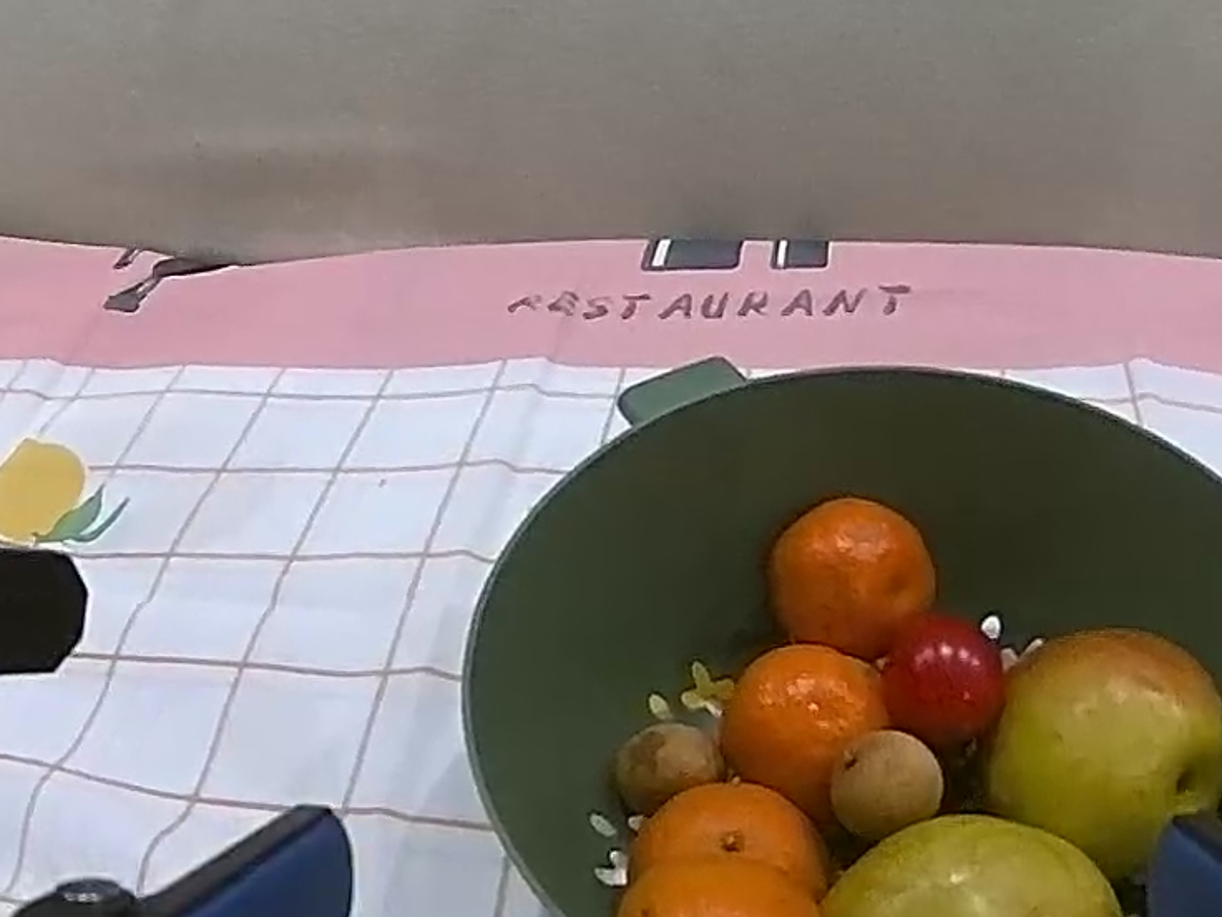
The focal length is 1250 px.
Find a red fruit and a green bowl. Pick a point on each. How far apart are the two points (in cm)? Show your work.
Red fruit: pixel (942, 675), depth ~ 29.4 cm
Green bowl: pixel (1108, 472), depth ~ 31.8 cm
Gap in the image plane ~ 6.9 cm
Depth gap = 31.8 - 29.4 = 2.4 cm
Distance = sqrt(gap in the image plane**2 + depth gap**2) = sqrt(6.9**2 + 2.4**2) = 7.3 cm
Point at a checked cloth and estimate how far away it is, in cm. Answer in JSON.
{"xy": [278, 539], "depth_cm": 40.2}
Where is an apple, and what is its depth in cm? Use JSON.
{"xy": [1108, 750], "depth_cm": 27.0}
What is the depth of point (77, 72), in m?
0.57
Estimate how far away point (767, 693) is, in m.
0.30
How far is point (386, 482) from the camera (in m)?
0.42
